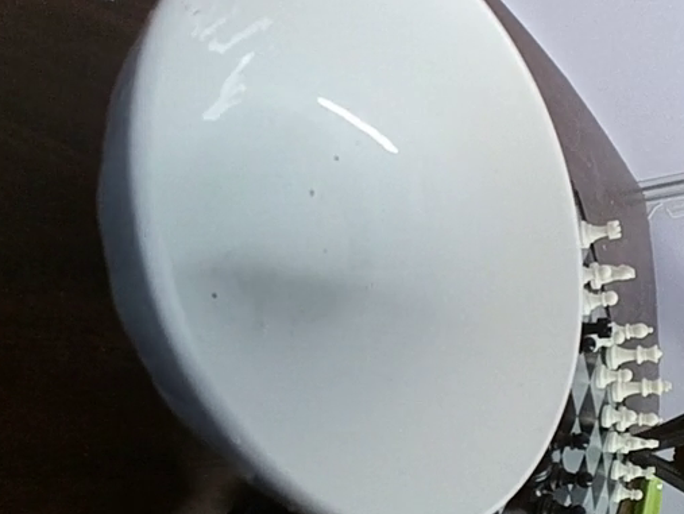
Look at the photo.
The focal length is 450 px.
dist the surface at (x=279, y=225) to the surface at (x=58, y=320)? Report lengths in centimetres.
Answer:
5.7 centimetres
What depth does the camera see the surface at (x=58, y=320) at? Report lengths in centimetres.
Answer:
8.5 centimetres
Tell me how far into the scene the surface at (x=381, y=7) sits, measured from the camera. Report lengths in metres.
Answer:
0.099 metres
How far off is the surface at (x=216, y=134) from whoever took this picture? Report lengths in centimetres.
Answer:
10.2 centimetres
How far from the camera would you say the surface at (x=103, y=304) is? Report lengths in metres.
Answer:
0.092 metres
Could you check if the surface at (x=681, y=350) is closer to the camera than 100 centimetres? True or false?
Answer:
true
